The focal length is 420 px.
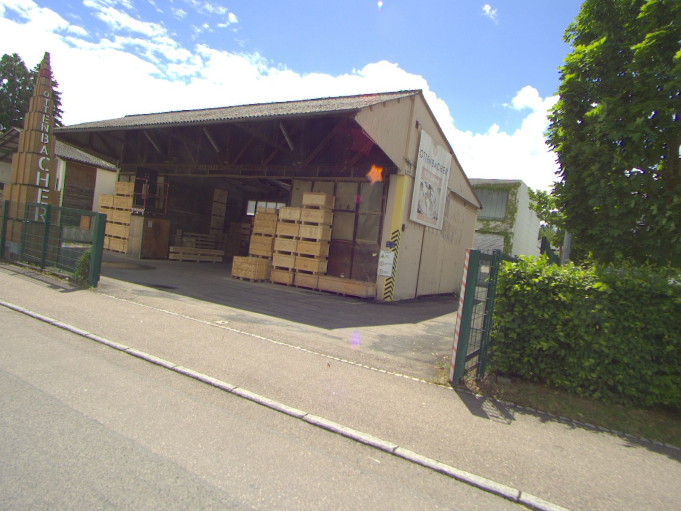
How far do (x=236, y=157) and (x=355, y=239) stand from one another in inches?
302

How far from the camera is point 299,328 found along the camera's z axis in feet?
27.0

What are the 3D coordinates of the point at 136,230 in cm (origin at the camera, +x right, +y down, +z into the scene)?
(-983, -115, 2052)

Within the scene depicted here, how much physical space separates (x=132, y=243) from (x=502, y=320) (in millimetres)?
19546

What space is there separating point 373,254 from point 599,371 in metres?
10.4

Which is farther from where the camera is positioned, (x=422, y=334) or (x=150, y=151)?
(x=150, y=151)

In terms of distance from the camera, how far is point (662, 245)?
6198 millimetres

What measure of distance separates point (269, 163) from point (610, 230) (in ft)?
46.8

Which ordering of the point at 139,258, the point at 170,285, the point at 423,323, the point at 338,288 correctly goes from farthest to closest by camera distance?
the point at 139,258
the point at 338,288
the point at 170,285
the point at 423,323

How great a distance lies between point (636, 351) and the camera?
4.99m

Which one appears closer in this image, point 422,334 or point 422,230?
point 422,334

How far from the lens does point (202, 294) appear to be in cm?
1136

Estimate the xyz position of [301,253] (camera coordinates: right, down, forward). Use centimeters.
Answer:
(-148, -8, 1598)

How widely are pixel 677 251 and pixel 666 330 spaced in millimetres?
2617

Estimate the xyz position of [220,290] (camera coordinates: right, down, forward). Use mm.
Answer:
(-3640, 1018, 12764)

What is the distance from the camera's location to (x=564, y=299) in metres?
5.24

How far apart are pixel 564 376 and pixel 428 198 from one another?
11825mm

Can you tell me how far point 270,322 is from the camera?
8.43 meters

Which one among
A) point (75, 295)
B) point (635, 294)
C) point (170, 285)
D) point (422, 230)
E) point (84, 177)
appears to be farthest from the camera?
point (84, 177)

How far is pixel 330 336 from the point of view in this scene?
25.5 feet

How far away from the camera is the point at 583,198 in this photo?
7.11 meters

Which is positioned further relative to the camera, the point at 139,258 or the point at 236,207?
the point at 236,207

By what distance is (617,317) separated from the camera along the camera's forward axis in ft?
16.7
